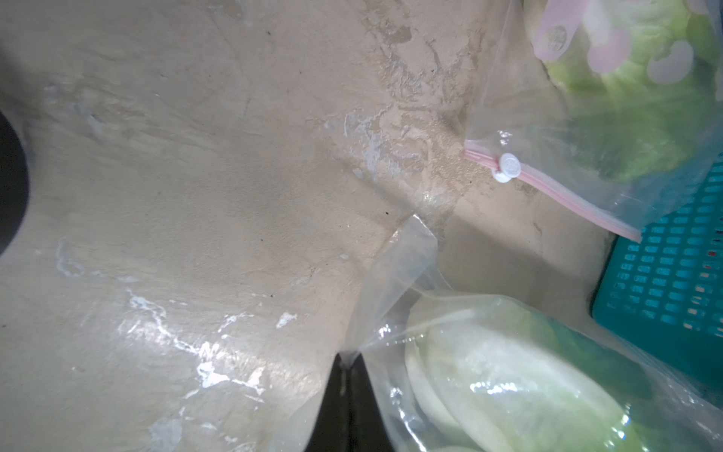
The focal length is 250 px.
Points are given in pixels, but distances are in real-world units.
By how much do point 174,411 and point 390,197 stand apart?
170mm

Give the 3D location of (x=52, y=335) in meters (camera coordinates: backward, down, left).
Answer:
(-0.116, 0.050, 0.137)

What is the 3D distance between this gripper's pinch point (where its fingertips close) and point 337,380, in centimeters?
1.8

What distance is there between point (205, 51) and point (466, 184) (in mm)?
187

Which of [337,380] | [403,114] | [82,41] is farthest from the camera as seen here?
[403,114]

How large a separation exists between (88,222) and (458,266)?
227 mm

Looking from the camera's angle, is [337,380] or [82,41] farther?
[82,41]

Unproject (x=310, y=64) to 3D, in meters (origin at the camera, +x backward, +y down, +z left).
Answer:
(-0.148, -0.084, 0.023)

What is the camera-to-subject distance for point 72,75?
4.37 inches

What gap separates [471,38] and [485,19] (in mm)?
20

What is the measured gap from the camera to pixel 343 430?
0.208 ft

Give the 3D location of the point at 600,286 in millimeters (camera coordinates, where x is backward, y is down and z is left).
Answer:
(-287, 72, -285)

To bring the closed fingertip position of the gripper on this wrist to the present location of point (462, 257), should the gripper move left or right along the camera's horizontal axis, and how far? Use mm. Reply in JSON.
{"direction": "right", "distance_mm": 90}

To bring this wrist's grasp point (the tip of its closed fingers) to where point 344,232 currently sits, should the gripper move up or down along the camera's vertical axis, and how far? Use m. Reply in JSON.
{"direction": "up", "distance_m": 0.042}

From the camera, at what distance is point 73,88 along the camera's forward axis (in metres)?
0.112

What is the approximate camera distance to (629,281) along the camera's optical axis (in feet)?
0.844

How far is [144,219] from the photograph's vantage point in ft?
0.410

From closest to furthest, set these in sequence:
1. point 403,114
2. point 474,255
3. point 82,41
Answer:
point 82,41 < point 403,114 < point 474,255

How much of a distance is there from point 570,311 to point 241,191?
338 mm

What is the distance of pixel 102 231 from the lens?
0.119m

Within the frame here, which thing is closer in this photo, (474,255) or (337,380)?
(337,380)

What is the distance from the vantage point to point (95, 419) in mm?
124

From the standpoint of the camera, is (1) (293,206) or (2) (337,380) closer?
(2) (337,380)

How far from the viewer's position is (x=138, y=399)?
0.427 feet

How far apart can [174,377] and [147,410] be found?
1.9 cm

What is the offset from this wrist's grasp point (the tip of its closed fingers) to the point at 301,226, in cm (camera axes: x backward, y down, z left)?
(-5.8, -4.6, 2.9)

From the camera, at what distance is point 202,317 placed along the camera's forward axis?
138 mm
